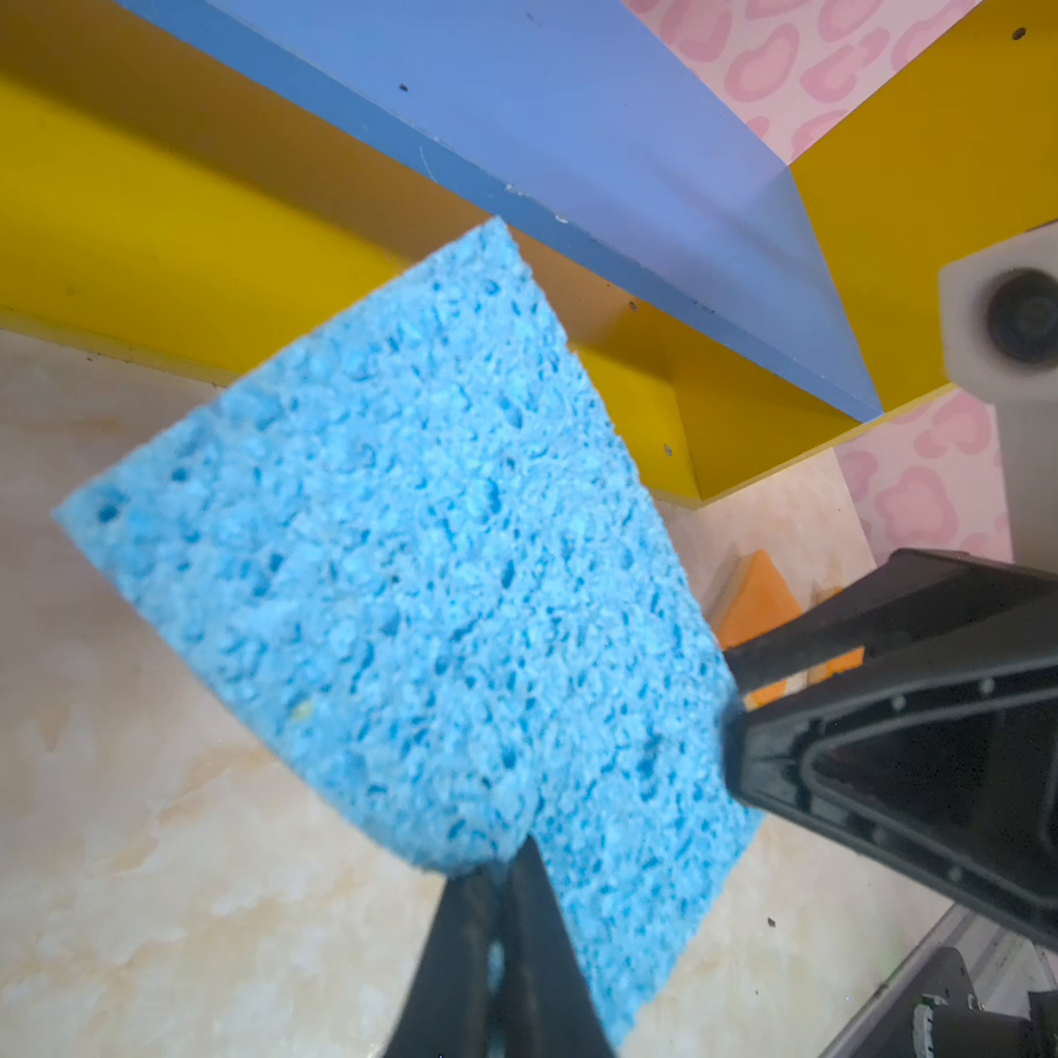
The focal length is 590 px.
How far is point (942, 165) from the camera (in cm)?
35.5
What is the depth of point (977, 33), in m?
0.347
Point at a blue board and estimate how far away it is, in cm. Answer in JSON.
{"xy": [529, 100], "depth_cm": 22.1}
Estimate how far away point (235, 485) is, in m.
0.073
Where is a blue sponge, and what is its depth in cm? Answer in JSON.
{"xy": [388, 545], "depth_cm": 8.3}
